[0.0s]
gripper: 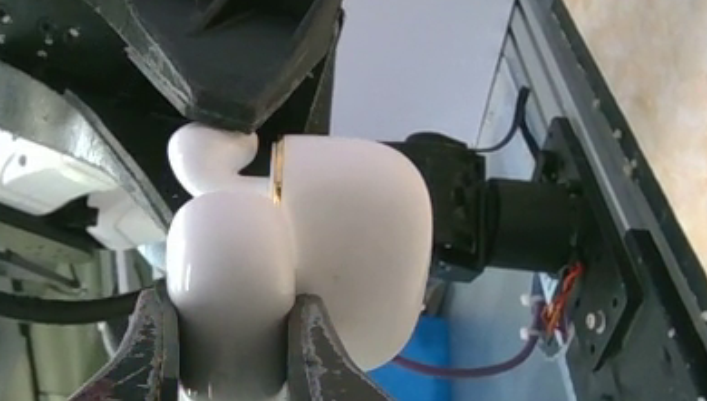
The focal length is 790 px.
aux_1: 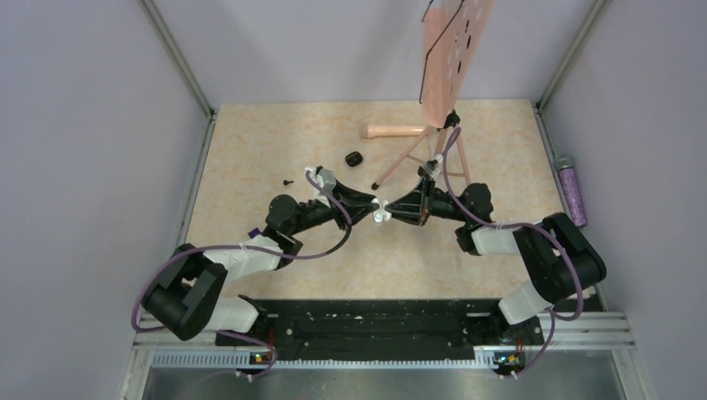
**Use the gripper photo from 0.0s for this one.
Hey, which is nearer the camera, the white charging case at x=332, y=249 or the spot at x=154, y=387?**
the spot at x=154, y=387

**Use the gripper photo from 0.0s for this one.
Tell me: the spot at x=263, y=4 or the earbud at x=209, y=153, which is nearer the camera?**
the earbud at x=209, y=153

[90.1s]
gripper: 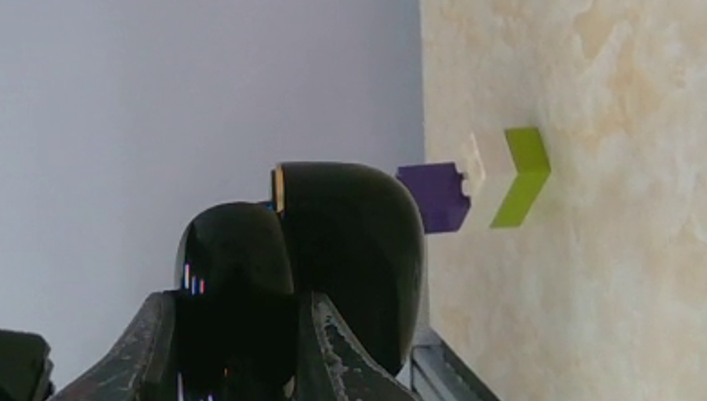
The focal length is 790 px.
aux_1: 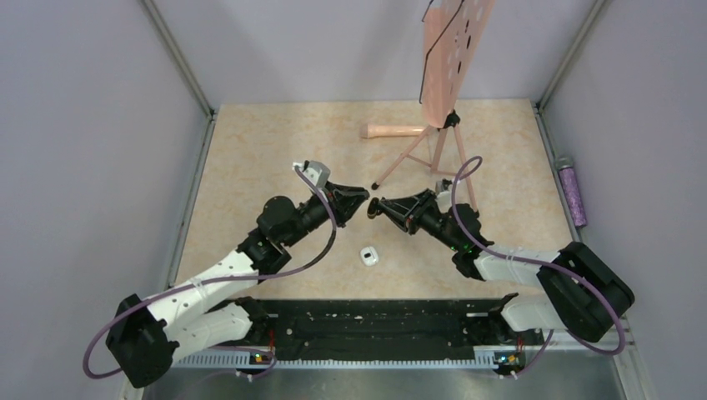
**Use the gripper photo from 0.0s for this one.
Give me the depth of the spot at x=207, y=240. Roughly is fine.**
5 inches

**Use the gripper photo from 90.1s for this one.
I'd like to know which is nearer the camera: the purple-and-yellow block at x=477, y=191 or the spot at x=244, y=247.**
the spot at x=244, y=247

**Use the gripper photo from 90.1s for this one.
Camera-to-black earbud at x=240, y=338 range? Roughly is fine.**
5 inches

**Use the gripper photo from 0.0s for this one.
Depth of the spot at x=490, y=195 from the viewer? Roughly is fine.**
21 inches

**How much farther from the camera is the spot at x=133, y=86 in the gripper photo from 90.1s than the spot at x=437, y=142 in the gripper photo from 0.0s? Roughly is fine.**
8 inches

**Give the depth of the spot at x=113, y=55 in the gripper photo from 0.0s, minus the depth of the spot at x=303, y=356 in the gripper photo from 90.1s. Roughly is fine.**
4 inches

